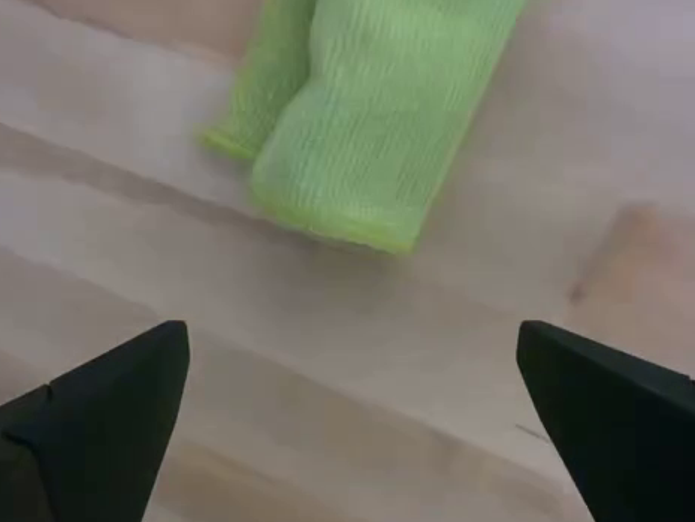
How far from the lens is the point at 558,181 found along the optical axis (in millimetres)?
149

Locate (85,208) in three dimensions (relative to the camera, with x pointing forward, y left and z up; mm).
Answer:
(187, 104, 21)

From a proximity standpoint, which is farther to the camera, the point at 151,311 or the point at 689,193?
the point at 151,311

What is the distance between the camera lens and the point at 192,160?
6.88 inches

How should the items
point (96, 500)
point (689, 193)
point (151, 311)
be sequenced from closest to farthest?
point (96, 500) < point (689, 193) < point (151, 311)

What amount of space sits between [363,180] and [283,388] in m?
0.084

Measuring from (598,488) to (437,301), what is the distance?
0.082m

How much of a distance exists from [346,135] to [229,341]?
0.090 metres

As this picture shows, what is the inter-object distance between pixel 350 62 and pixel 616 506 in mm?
121

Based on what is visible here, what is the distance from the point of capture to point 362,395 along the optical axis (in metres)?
0.174

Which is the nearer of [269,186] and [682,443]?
[682,443]

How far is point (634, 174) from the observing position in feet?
0.473

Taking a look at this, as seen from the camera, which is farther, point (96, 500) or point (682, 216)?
point (682, 216)

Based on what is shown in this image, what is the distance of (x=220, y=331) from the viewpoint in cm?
18.3

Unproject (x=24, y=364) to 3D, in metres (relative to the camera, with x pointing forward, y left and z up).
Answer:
(0.207, 0.143, -0.046)

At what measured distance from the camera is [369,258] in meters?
0.165

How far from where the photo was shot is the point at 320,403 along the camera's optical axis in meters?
0.178

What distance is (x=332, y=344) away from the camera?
17.3 cm

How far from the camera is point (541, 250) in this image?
0.502 ft

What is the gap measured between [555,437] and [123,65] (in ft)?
0.595

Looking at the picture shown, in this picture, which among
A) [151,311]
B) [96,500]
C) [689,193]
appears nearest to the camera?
[96,500]

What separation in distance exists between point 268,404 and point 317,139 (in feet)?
0.331

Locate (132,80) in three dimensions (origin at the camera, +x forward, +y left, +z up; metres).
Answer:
(0.175, 0.080, 0.067)
